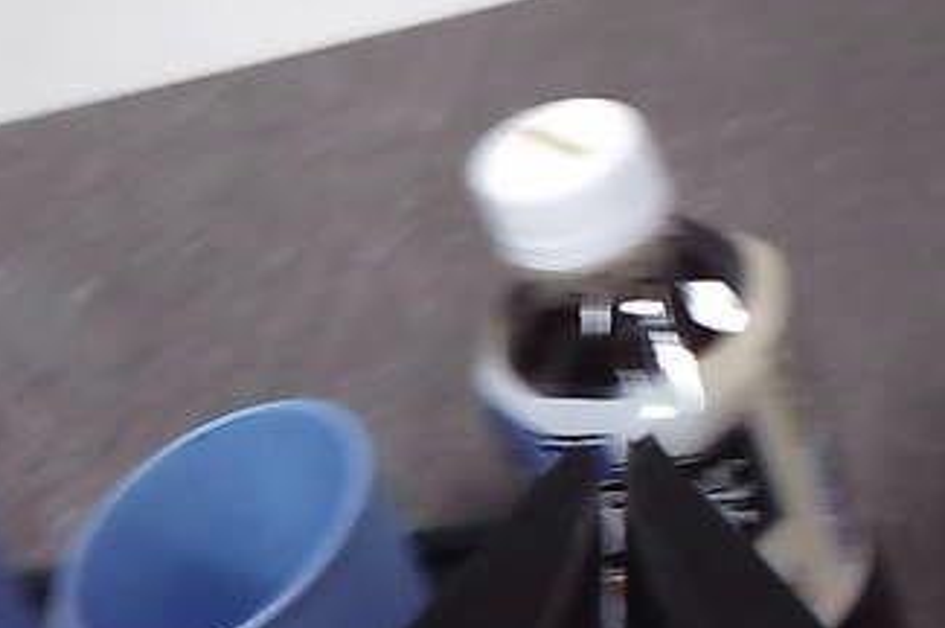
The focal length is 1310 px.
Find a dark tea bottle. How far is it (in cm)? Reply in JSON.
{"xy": [652, 370], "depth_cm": 22.7}
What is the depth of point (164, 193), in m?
0.73
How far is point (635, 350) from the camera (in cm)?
22.9
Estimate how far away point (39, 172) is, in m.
0.80
